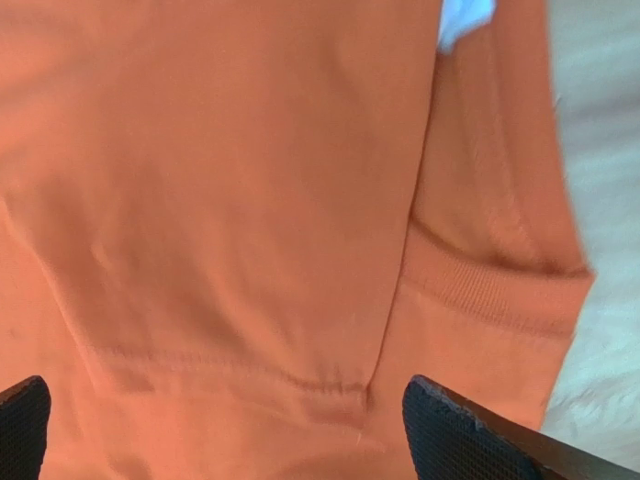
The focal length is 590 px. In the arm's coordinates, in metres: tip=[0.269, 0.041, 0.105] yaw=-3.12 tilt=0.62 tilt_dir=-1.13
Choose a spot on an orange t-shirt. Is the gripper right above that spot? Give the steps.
Orange t-shirt: at (168, 194)
Where the gripper would land: (298, 281)
Offset right in the picture ≈ -0.053 m
Offset up in the picture ≈ 0.033 m
Picture right, in the arm's axes = (cos(yaw), sin(yaw)) = (cos(-3.12), sin(-3.12)) = (-1.000, -0.022)
Picture up, in the arm's axes = (-sin(yaw), cos(yaw)) = (0.022, -1.000)
Move = offset right * picture right + offset up * picture up = -0.053 * (-1.000, -0.022) + 0.033 * (0.022, -1.000) = (0.054, -0.032) m
Target = tip + move = (0.269, 0.041) + (0.054, -0.032) = (0.323, 0.009) m
Distance to move = sqrt(0.054^2 + (-0.032)^2) = 0.063 m
Lined up (within 0.02 m)? 0.063 >= 0.02, so no
